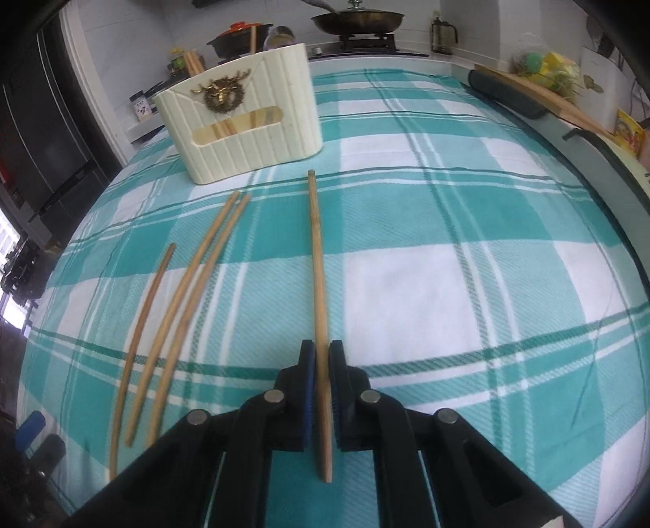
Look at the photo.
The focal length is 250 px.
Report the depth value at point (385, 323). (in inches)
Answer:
5.1
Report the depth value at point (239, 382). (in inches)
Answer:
4.9
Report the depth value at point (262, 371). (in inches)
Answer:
4.9
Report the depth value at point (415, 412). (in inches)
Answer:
2.7
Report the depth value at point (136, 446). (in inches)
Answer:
4.0
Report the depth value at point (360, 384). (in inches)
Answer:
3.4
